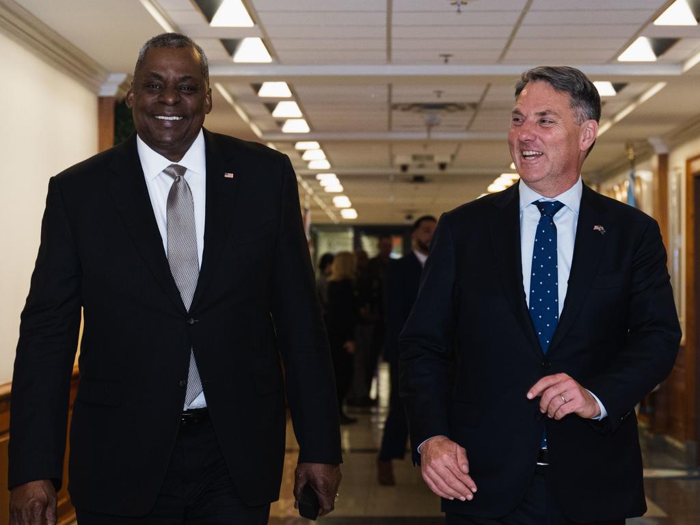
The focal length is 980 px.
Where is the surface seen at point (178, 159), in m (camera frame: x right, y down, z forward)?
(-0.42, -0.25, 2.41)

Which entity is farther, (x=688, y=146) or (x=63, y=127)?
(x=688, y=146)

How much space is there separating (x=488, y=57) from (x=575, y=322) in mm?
5116

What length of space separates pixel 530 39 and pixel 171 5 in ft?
7.93

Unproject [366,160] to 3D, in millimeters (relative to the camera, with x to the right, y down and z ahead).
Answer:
(226, -1427, 13766)

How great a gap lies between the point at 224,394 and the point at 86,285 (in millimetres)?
411

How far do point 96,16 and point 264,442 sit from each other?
3915 millimetres

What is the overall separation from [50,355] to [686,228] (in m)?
7.99

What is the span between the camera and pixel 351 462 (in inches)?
308

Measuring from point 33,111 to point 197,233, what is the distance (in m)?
3.92

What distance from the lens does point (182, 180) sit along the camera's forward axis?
2354 millimetres

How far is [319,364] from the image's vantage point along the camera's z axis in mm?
2391

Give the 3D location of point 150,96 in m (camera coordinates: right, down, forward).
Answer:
(-0.47, -0.39, 2.32)

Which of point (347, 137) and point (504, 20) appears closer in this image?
point (504, 20)

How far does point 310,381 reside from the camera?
2379 millimetres

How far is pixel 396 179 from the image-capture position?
53.3 feet

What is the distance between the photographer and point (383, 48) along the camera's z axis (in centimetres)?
687

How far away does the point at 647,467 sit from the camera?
8508 millimetres

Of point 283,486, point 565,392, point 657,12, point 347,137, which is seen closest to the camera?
point 565,392

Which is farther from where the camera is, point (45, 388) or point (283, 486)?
point (283, 486)

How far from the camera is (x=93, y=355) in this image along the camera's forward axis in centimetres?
226

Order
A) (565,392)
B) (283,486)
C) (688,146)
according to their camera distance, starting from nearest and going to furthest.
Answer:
(565,392) → (283,486) → (688,146)

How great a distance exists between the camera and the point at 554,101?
96.9 inches
